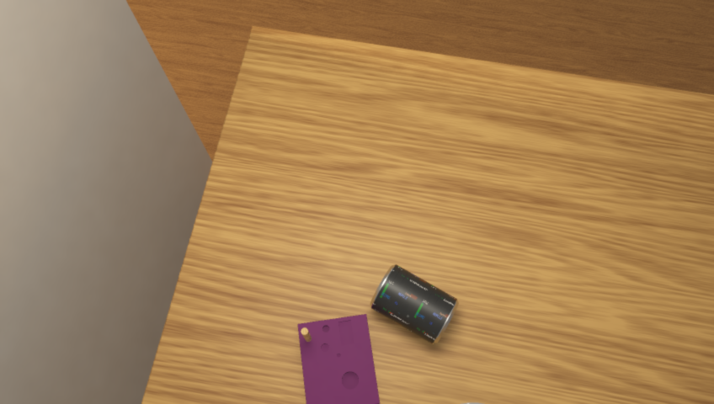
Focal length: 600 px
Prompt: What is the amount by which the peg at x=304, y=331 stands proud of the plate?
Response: 3 in

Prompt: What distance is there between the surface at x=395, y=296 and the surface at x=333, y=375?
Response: 6 in

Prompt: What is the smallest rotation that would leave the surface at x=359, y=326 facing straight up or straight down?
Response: 0°

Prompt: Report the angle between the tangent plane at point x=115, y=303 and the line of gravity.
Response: 0°

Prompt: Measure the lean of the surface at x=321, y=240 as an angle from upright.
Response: 90°

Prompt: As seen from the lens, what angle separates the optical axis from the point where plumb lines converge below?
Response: 21°

